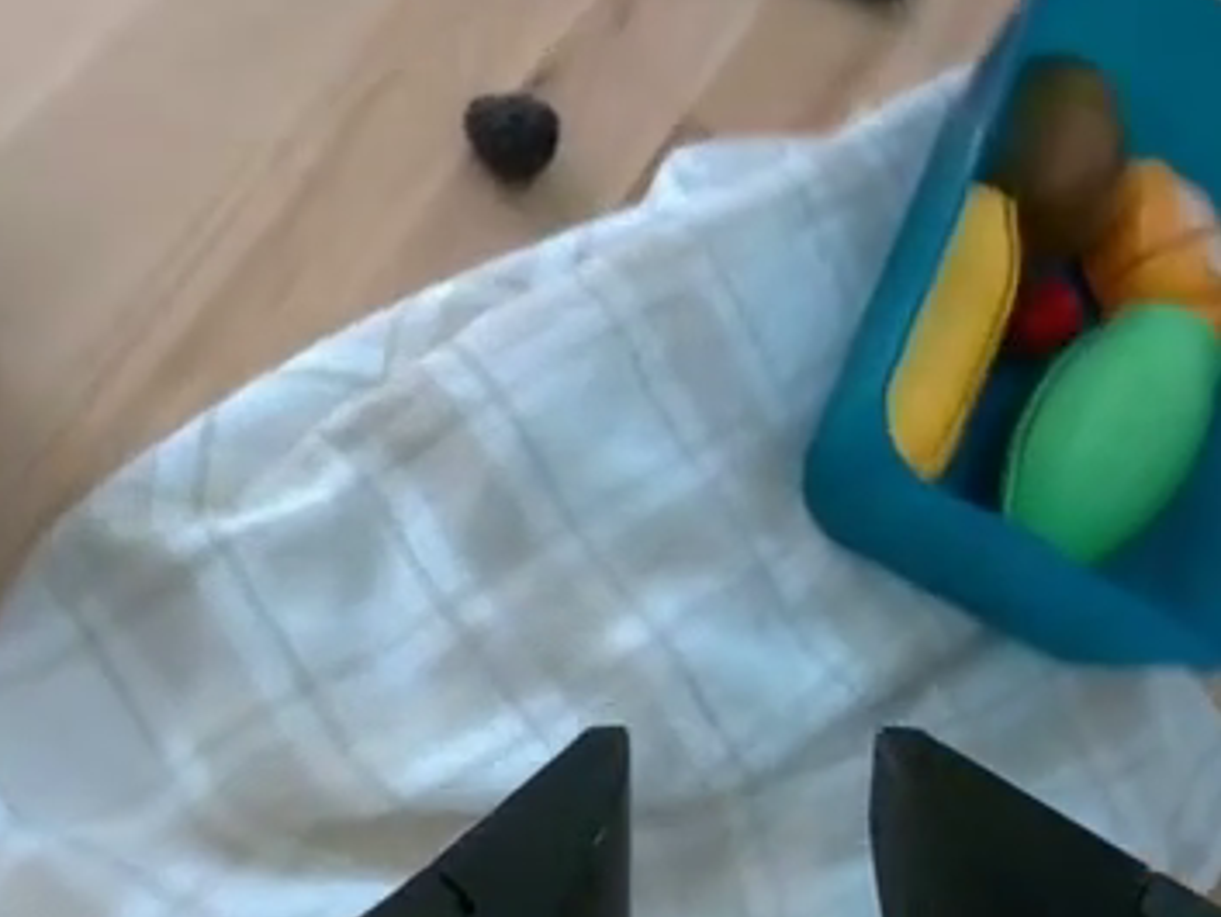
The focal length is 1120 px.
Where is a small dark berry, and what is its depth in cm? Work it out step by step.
Position in the image: (510, 126)
Opposite edges: (468, 138), (558, 138)
Size in the image = 558 − 468 = 90 px
Real size ≈ 2.6 cm
Depth = focal length × real size ÷ size in the image = 1120 × 2.6 ÷ 90 = 32.4 cm
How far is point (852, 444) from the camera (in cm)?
27.4
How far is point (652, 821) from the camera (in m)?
0.284
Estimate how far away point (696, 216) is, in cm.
31.6
